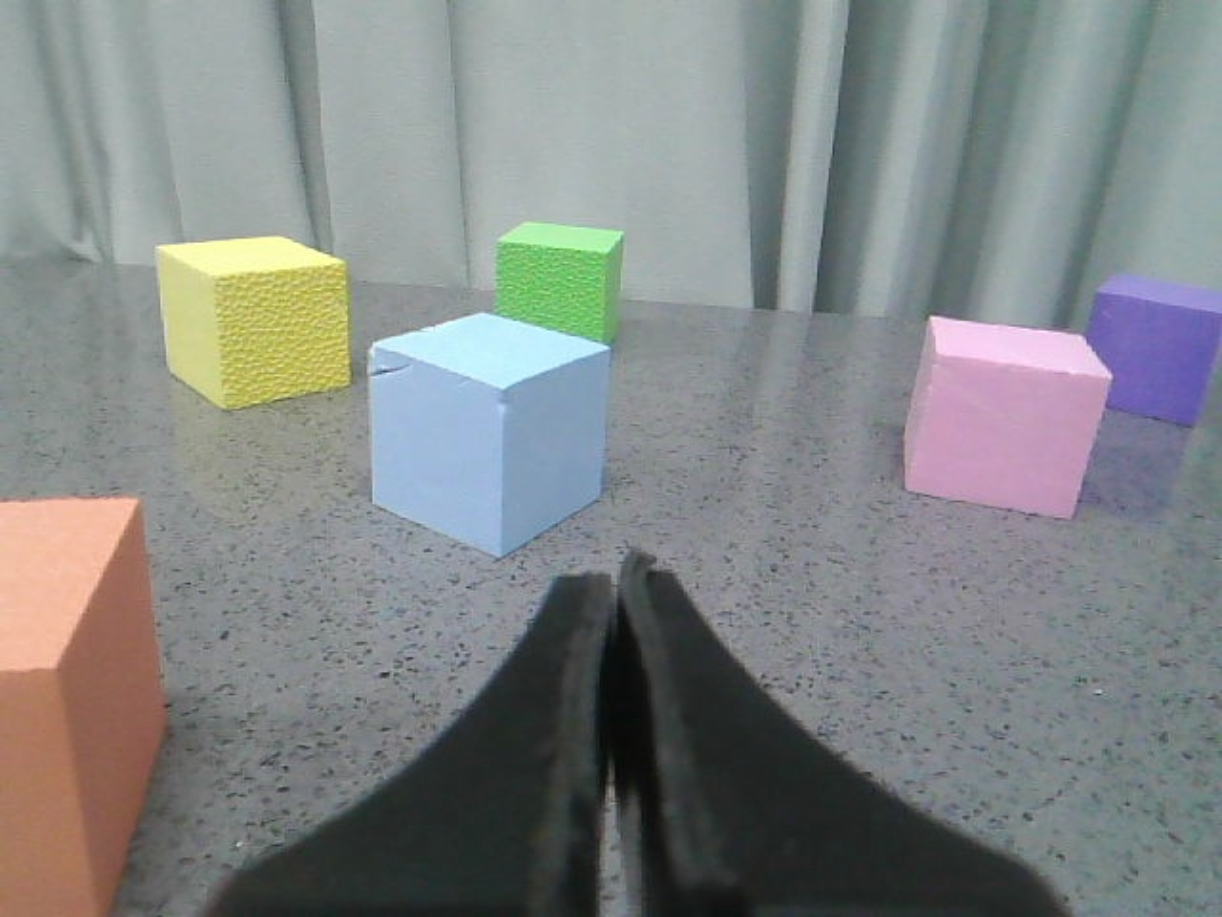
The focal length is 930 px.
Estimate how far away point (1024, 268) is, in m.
0.645
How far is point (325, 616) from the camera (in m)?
0.271
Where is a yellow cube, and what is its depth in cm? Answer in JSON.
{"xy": [256, 319], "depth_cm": 40.2}
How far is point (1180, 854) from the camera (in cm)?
21.1
